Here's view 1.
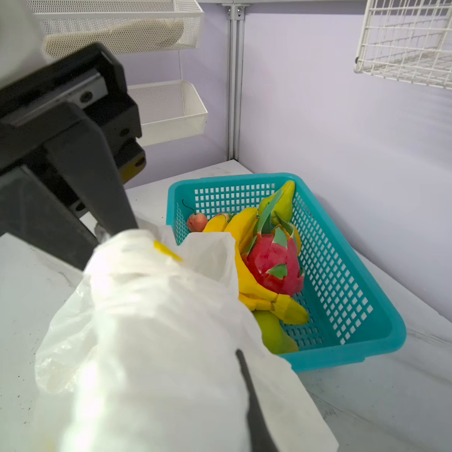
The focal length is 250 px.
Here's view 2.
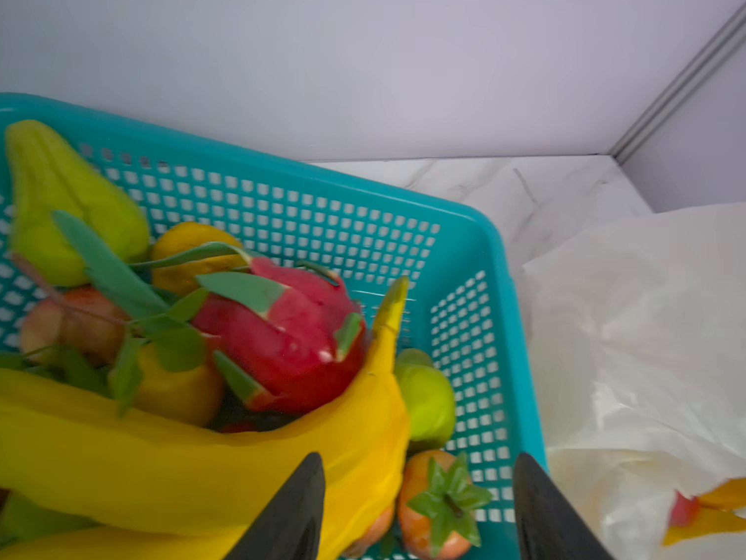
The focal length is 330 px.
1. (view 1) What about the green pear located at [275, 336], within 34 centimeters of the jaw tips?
yes
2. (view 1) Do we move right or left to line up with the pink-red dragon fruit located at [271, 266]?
right
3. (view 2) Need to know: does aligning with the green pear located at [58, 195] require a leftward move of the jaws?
yes
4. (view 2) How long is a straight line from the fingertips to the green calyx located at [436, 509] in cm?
12.0
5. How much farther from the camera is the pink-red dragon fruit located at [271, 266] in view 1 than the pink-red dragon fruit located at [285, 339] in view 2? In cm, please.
15.3
